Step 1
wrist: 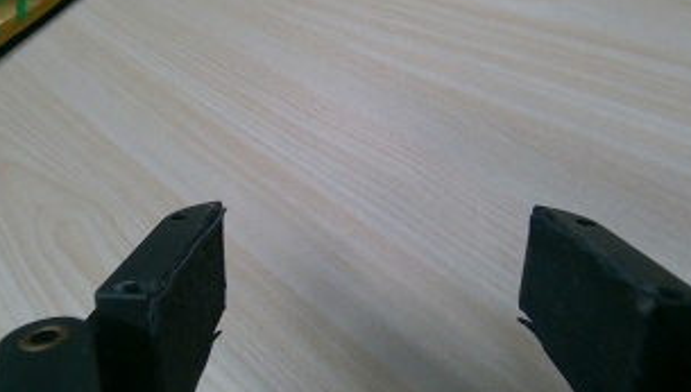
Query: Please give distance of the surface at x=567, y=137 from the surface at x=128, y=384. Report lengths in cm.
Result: 12.8 centimetres
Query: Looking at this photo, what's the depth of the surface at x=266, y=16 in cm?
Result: 20.0 centimetres
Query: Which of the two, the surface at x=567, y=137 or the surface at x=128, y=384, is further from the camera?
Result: the surface at x=567, y=137
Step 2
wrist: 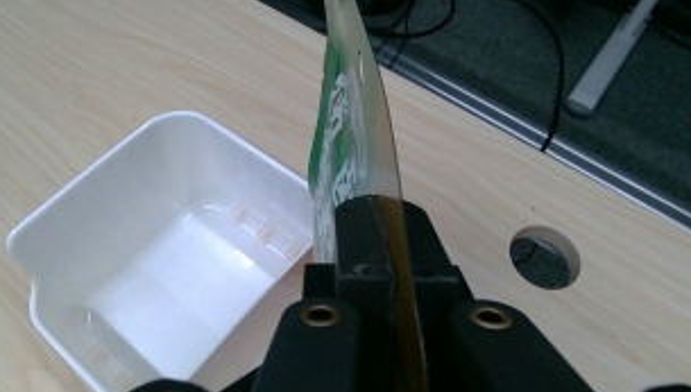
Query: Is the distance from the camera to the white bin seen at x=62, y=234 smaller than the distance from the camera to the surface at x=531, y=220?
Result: yes
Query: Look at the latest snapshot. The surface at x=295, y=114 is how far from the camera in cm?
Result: 41.1 centimetres
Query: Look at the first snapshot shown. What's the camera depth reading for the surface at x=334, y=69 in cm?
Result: 17.8 centimetres
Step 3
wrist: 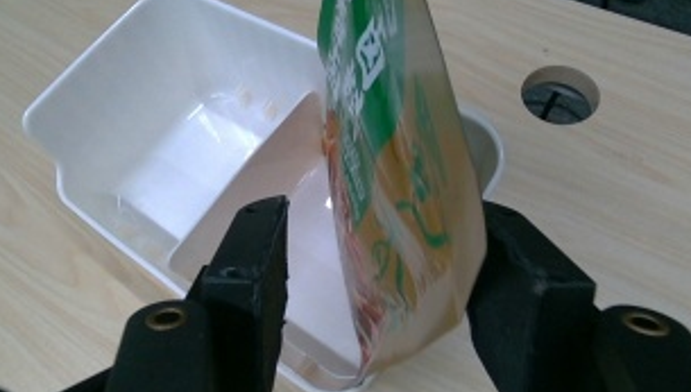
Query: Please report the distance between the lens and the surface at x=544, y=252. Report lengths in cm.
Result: 7.8 centimetres
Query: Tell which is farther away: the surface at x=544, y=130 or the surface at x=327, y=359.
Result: the surface at x=544, y=130
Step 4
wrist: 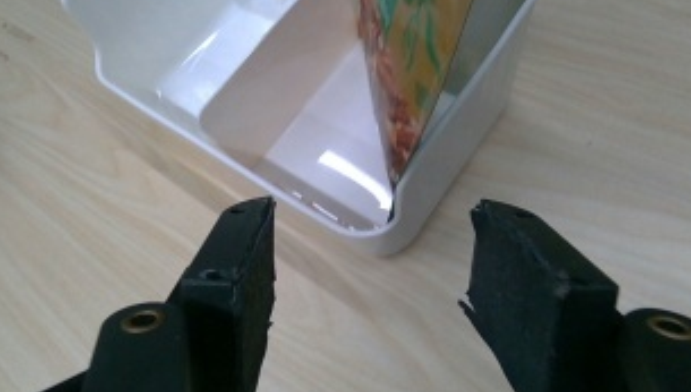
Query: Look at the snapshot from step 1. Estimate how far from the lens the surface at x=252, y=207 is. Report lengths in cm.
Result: 15.8 centimetres
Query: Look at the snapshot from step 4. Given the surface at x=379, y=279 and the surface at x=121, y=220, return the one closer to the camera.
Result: the surface at x=379, y=279
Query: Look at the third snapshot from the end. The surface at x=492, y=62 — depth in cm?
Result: 147.9 centimetres
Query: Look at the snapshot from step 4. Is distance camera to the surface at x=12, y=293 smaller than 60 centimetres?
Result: yes
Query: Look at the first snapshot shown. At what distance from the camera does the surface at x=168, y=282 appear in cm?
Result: 6.8 centimetres
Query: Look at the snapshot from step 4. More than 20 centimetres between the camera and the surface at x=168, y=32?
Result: yes
